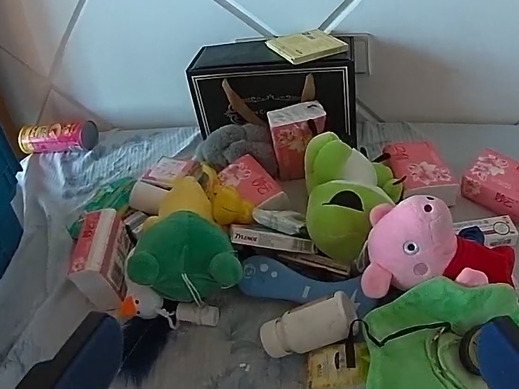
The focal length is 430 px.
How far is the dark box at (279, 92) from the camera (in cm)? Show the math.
True size ≈ 27.7 cm
Opposite edges: (192, 96), (354, 90)
Apparent size = √((354 - 192)² + (96 - 90)²) = 162 px
Depth = focal length × true size / apparent size = 430 × 27.7 / 162 = 73.5 cm
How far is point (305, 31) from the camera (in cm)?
75.5
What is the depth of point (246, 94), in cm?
70.4
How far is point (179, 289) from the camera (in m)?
0.481
